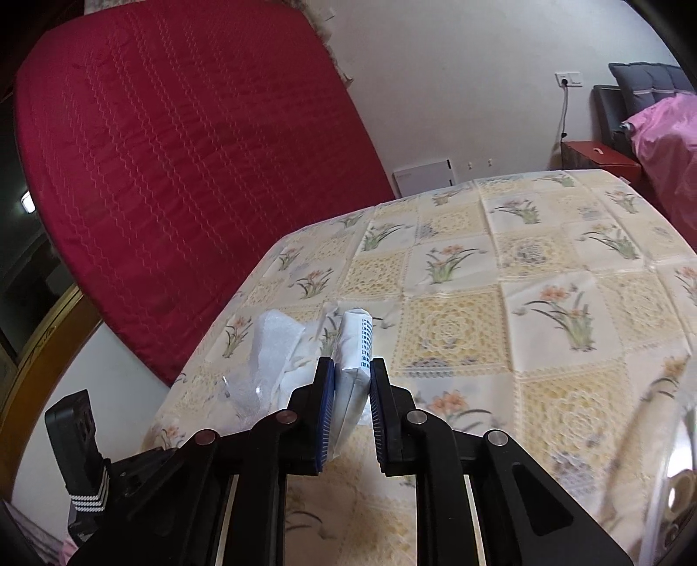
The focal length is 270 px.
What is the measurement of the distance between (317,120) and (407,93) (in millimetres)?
648

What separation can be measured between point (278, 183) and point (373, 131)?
100.1cm

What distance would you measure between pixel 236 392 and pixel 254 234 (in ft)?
2.053

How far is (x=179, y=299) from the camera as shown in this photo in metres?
0.589

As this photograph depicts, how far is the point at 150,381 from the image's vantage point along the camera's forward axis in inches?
26.72

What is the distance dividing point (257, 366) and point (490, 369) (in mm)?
239

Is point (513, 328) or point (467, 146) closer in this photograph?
point (513, 328)

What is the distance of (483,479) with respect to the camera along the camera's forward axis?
53 mm

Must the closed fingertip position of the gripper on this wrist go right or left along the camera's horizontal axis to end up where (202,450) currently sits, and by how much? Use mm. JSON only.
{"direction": "left", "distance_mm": 41}

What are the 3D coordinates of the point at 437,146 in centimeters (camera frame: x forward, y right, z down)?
(143.1, 55.0, -93.6)

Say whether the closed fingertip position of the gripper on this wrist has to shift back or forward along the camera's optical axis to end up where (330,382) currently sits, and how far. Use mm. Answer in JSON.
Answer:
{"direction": "back", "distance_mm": 29}

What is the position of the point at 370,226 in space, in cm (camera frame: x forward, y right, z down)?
(45.7, 3.6, -12.1)

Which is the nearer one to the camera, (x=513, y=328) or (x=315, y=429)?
(x=315, y=429)

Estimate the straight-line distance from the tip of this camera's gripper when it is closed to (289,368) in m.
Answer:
0.152

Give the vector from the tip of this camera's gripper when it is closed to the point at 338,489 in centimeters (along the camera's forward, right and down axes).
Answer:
(3.0, -0.9, 10.6)

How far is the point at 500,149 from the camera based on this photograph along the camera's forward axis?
125.3 cm

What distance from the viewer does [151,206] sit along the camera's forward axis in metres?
0.520

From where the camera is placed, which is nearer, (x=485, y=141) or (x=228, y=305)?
(x=228, y=305)

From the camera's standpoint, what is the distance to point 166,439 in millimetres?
259

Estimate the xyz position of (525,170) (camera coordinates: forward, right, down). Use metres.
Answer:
(1.252, 1.078, -0.763)

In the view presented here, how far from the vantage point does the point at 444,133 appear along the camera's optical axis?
1353mm

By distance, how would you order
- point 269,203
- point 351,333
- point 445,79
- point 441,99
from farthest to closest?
point 441,99
point 445,79
point 269,203
point 351,333

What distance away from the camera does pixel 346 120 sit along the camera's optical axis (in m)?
1.315

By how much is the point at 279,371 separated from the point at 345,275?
0.546 ft

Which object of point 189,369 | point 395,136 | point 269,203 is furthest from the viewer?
point 395,136

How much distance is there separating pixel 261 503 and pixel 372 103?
1.841 meters

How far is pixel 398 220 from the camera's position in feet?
1.399
